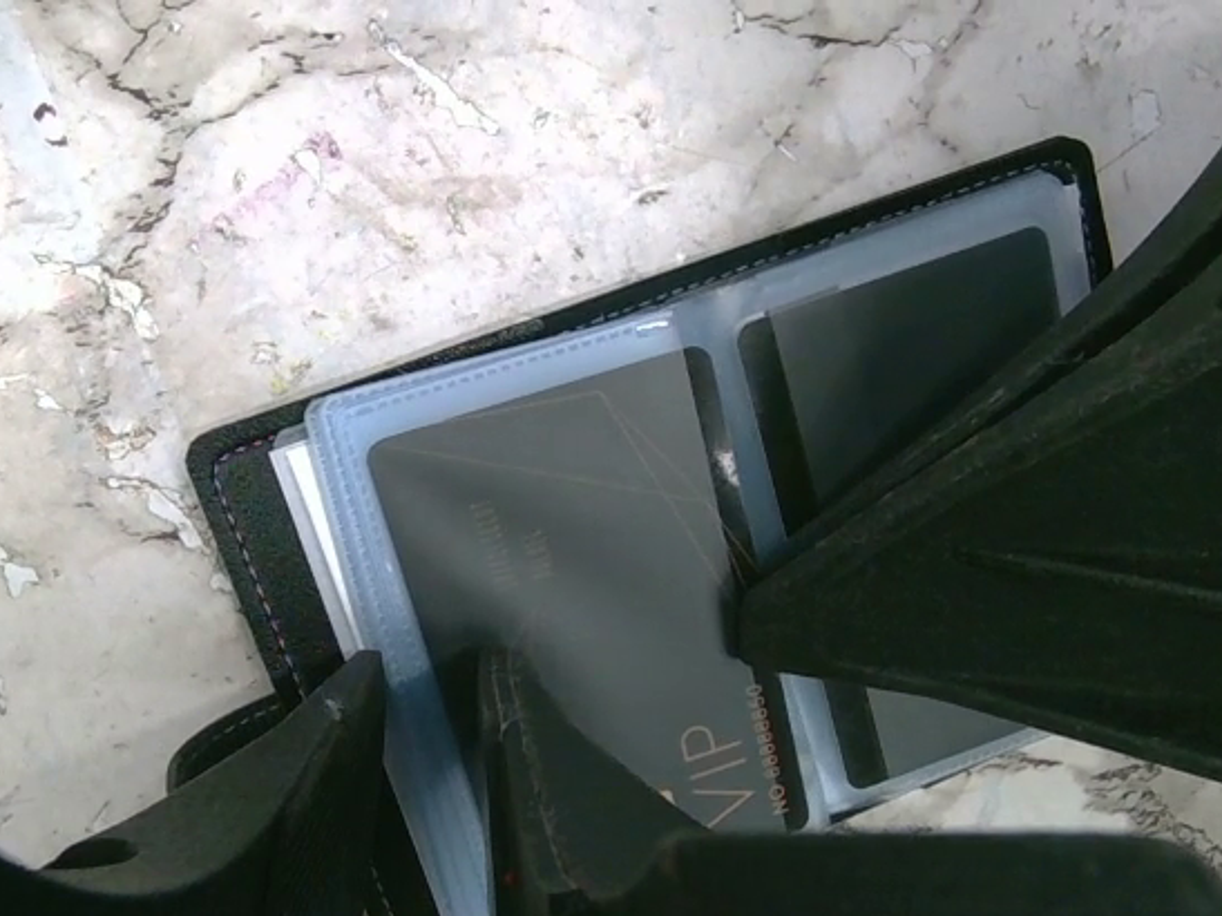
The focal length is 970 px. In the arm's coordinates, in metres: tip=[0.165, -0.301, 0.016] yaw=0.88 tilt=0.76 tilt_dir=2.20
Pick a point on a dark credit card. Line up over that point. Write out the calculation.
Dark credit card: pixel (570, 557)
Where the gripper would land: (428, 665)
Offset right in the image ≈ 0.022 m
Offset up in the image ≈ 0.016 m
Image right, in the arm's axes = (cos(yaw), sin(yaw)) = (cos(0.88), sin(0.88)) = (0.637, 0.771)
Image up, in the arm's axes = (-sin(yaw), cos(yaw)) = (-0.771, 0.637)
Move = offset right × image right + offset up × image up = 0.022 × (0.637, 0.771) + 0.016 × (-0.771, 0.637) = (0.002, 0.027) m
New position = tip + move = (0.165, -0.301) + (0.002, 0.027) = (0.167, -0.274) m
Length of the move = √(0.002² + 0.027²) = 0.027 m
Lined up already (within 0.02 m)? 0.027 ≥ 0.02, so no
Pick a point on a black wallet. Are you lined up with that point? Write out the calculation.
Black wallet: pixel (228, 459)
Where the gripper would land: (428, 665)
Offset right in the image ≈ -0.029 m
Offset up in the image ≈ 0.032 m
Image right, in the arm's axes = (cos(yaw), sin(yaw)) = (cos(0.88), sin(0.88)) = (0.637, 0.771)
Image up, in the arm's axes = (-sin(yaw), cos(yaw)) = (-0.771, 0.637)
Move = offset right × image right + offset up × image up = -0.029 × (0.637, 0.771) + 0.032 × (-0.771, 0.637) = (-0.043, -0.002) m
New position = tip + move = (0.165, -0.301) + (-0.043, -0.002) = (0.122, -0.303) m
Length of the move = √((-0.043)² + (-0.002)²) = 0.043 m
Lined up (within 0.02 m)? 0.043 ≥ 0.02, so no
